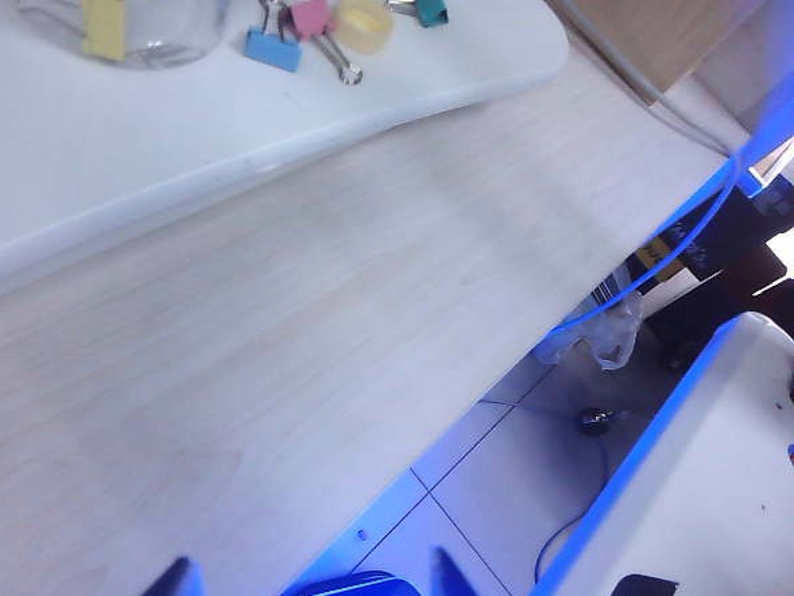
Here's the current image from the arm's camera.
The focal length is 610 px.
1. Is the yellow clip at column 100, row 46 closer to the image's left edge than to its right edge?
Yes.
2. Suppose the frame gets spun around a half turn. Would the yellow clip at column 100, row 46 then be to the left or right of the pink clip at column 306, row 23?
Right.
